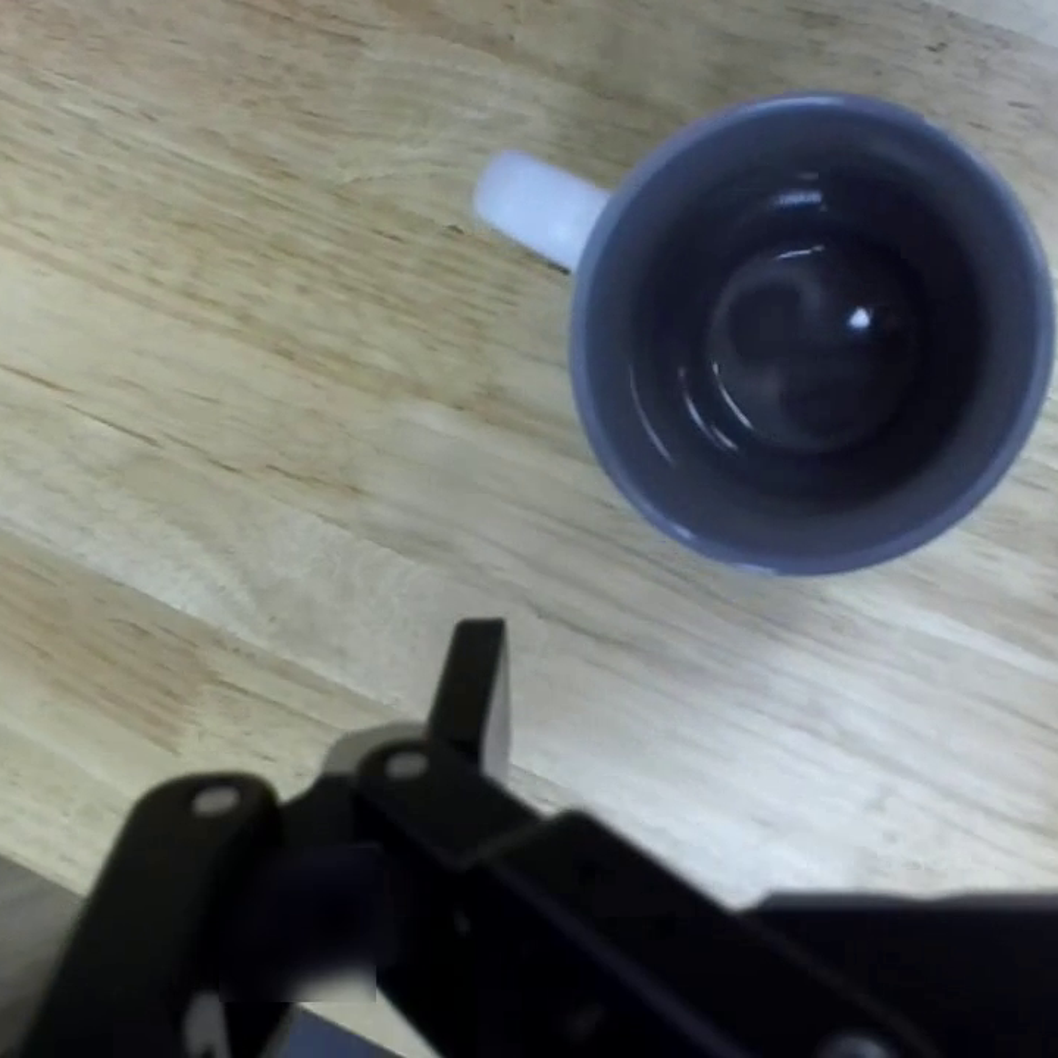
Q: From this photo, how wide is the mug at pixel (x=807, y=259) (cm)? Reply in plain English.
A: To grasp the mug at pixel (x=807, y=259), the gripper must open about 8.2 cm.
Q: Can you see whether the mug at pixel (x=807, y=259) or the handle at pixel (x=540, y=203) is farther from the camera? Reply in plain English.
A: When the mug at pixel (x=807, y=259) and the handle at pixel (x=540, y=203) are compared by camera distance, the farther is the mug.
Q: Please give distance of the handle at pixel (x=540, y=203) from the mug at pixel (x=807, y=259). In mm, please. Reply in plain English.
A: The direct distance between the handle at pixel (x=540, y=203) and the mug at pixel (x=807, y=259) works out to 94 mm.
